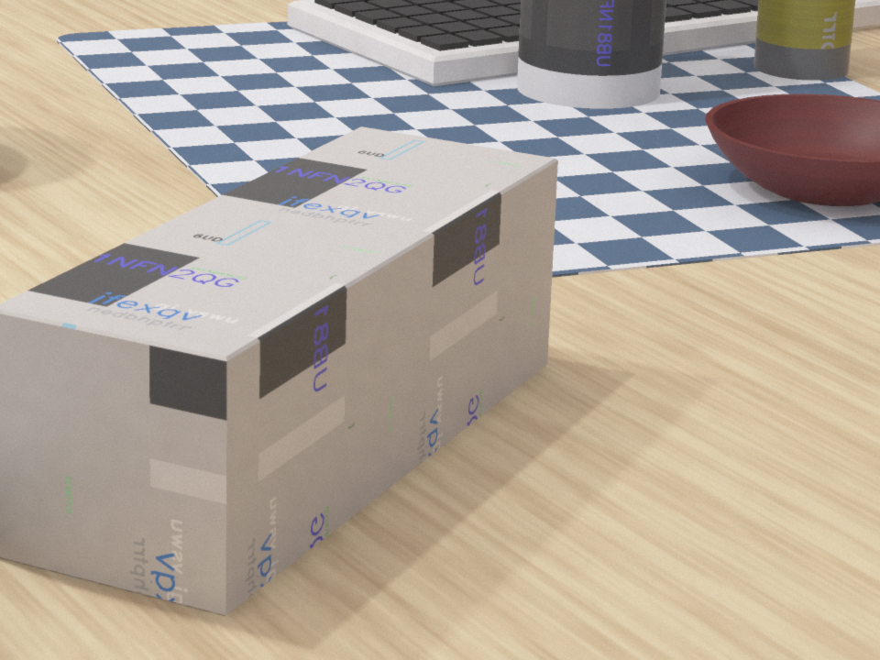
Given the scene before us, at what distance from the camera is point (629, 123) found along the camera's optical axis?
1067mm

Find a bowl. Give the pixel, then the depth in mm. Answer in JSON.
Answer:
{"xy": [804, 136], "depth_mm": 1013}

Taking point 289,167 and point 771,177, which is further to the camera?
point 771,177

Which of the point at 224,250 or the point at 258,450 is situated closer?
the point at 258,450

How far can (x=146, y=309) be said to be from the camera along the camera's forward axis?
0.619 m

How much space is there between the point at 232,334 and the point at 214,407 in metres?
0.021

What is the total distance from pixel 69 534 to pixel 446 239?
14.2 cm

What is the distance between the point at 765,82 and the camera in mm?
1143

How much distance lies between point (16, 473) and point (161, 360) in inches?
2.33

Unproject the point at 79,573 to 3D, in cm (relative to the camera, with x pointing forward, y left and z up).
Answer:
(62.9, 9.3, -6.3)

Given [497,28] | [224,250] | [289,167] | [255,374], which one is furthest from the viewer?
[497,28]

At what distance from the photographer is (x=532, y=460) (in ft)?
2.341

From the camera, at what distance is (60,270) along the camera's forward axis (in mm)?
858

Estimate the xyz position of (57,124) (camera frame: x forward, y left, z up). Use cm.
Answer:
(103.7, 16.2, 8.7)

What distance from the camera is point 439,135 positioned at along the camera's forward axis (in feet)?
3.406

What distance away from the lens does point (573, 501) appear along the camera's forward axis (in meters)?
0.687

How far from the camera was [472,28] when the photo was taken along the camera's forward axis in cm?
115.2

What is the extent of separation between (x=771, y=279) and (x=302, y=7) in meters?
0.398
